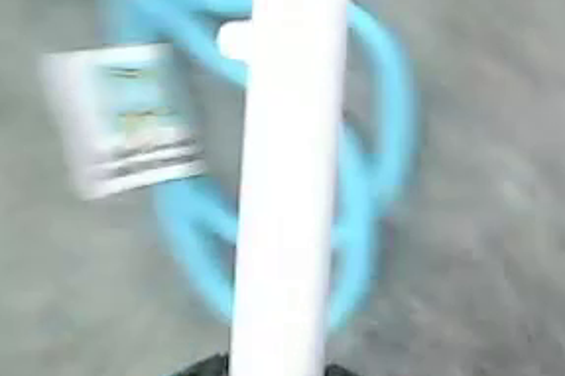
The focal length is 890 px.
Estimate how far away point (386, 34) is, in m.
0.205
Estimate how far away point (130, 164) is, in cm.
18.9
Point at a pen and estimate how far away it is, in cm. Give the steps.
Pixel: (298, 71)
Edges: (243, 165), (335, 172)
Span in pixels = sqrt((335 - 243)^2 + (172 - 165)^2) = 92 px
Physical span ≈ 1.3 cm
Distance = focal length * physical span / span in pixels = 890 * 1.3 / 92 = 12.6 cm
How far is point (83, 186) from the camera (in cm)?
19.6
